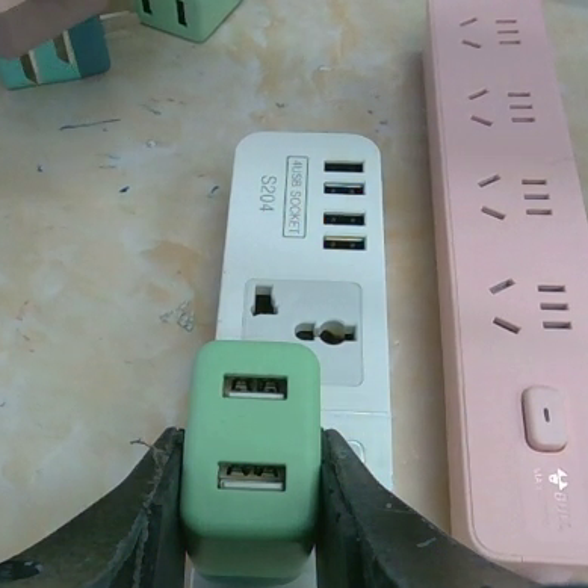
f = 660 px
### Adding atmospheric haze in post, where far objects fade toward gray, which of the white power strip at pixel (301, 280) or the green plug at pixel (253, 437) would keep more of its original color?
the green plug

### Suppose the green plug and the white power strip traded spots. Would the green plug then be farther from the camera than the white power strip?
yes

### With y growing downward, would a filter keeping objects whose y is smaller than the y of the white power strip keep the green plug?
no

